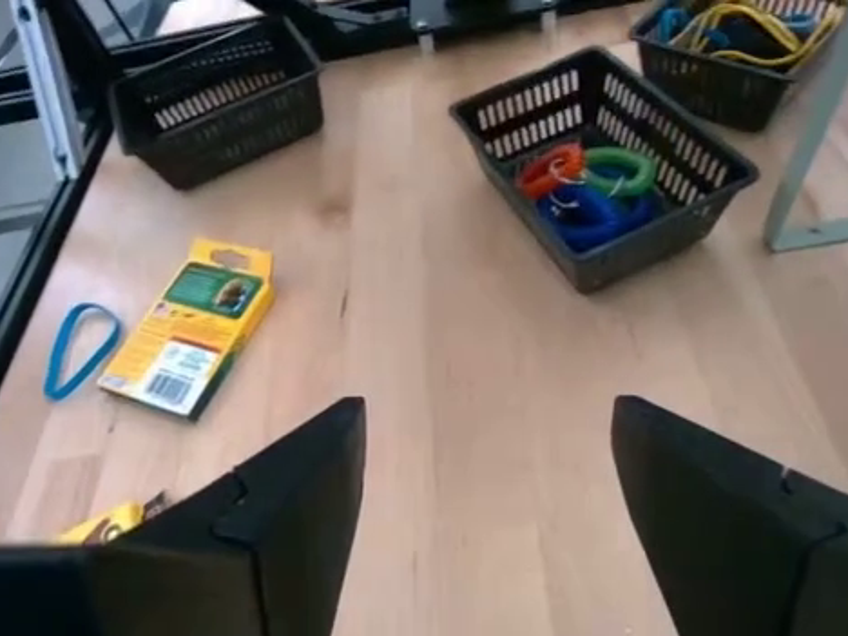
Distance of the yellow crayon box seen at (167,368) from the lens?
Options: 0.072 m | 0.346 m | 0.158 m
0.346 m
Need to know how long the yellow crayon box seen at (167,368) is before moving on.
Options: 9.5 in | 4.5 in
4.5 in
